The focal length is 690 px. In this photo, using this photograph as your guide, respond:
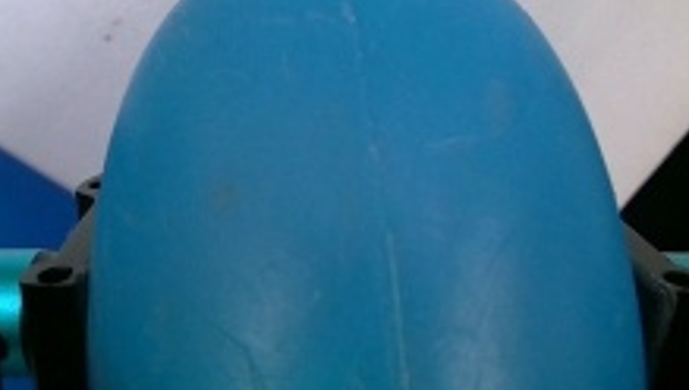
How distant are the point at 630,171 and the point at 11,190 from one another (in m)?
0.257

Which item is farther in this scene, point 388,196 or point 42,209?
point 42,209

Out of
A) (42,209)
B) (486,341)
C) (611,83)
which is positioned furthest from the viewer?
(611,83)

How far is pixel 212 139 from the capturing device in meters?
0.071

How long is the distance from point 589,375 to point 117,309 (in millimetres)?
47

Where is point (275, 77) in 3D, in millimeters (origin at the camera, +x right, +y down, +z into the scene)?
(-8, -13, 74)

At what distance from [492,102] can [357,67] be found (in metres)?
0.015

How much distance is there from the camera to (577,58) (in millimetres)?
291

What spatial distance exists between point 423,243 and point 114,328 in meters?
0.032

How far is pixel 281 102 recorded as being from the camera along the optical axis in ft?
0.238

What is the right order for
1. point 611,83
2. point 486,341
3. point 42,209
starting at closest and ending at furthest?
1. point 486,341
2. point 42,209
3. point 611,83

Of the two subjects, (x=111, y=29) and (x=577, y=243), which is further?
(x=111, y=29)

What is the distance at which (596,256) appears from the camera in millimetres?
74

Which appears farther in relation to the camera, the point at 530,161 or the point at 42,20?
the point at 42,20

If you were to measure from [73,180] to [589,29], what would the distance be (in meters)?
0.222

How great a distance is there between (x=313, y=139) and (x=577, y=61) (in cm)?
24.7

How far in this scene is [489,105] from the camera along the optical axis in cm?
7.6

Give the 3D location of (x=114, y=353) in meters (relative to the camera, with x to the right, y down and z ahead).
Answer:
(-0.023, 0.016, 0.067)

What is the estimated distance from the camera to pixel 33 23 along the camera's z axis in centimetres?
25.9

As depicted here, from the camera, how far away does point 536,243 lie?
0.233 ft

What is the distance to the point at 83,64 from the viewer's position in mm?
266

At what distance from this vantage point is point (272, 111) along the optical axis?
0.236 feet

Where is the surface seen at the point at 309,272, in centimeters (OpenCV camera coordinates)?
(-0.3, 0.7, 6.5)
